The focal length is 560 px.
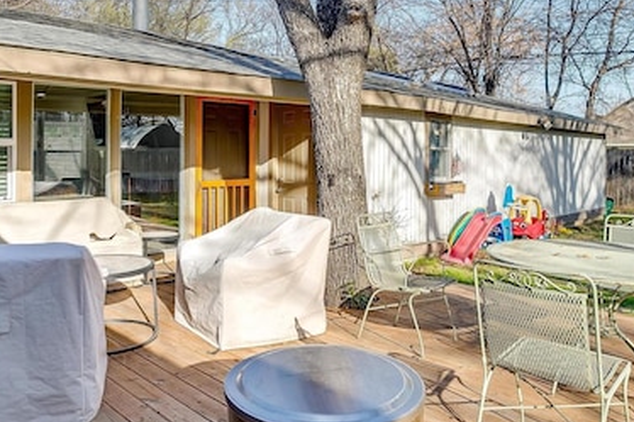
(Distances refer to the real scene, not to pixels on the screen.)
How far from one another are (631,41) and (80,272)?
16.6 metres

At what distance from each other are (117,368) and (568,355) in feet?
8.66

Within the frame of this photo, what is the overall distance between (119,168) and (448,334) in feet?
12.1

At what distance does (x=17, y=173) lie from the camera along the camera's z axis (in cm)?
521

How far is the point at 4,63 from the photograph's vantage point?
3.75 meters

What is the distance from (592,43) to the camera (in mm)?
15911

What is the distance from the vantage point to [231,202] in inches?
267

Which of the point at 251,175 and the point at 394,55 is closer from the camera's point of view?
the point at 251,175

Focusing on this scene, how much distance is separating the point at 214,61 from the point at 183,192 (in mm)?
1557

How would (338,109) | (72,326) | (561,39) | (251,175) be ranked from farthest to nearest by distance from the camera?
(561,39)
(251,175)
(338,109)
(72,326)

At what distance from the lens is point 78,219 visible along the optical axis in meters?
5.33

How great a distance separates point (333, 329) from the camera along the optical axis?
4.59 meters

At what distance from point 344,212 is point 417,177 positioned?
9.97 ft

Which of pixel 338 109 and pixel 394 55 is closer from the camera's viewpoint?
pixel 338 109

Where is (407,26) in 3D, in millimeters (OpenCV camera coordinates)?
(2757, -5674, 16844)

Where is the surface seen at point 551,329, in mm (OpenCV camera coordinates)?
(986, 492, 2485)

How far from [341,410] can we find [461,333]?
2950mm

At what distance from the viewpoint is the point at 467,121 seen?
9038 mm

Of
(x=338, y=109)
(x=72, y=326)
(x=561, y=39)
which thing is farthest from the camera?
(x=561, y=39)

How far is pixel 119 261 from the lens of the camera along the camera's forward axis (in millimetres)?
4234

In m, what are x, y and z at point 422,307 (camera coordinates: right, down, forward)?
(0.97, 0.87, 5.33)

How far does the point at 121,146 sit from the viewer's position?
5857 mm

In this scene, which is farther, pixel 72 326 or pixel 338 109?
pixel 338 109
